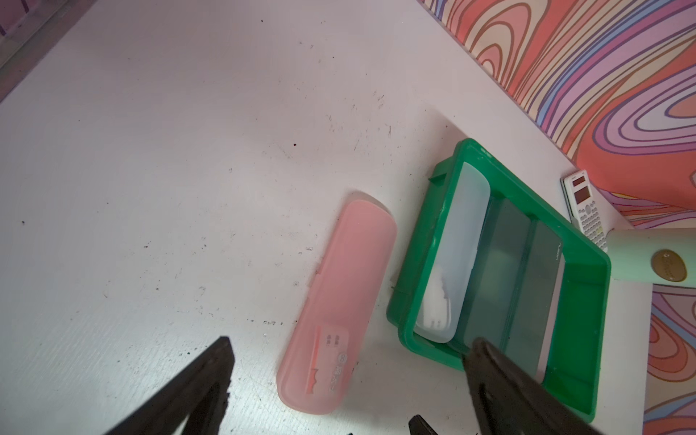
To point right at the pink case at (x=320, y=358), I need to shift 3.2cm to the left and 16.7cm down.
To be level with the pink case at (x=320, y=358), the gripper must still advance 11.0cm.
